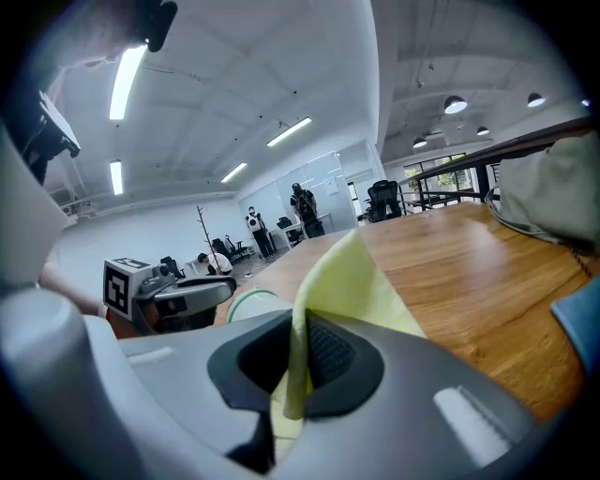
In three-dimensional space, how far apart are the spot at pixel x=283, y=173 and the spot at pixel x=254, y=187 in m?
Answer:
Approximately 1.42 meters.
Is the spot at pixel x=198, y=176 less than 8 meters from the camera?
Answer:
Yes.
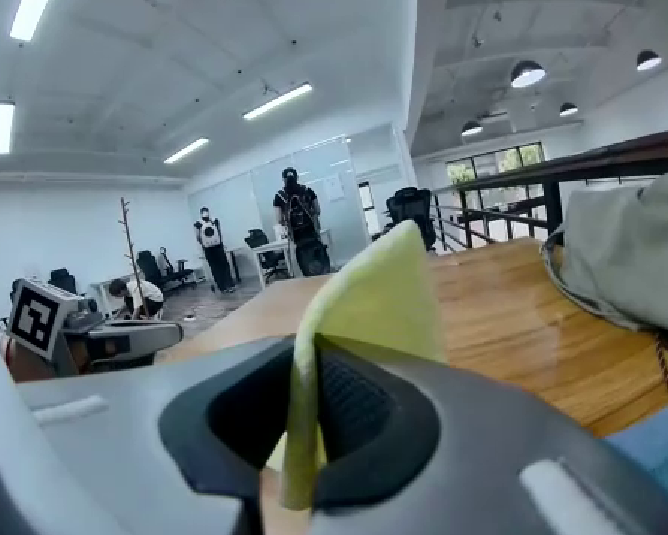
In three-dimensional space, how far apart are the spot at pixel x=351, y=171 and the spot at pixel x=168, y=165 in m?
Answer:
Approximately 4.37 meters.
Is the spot at pixel x=319, y=69 less than 2 meters from the camera?
Answer:
No.
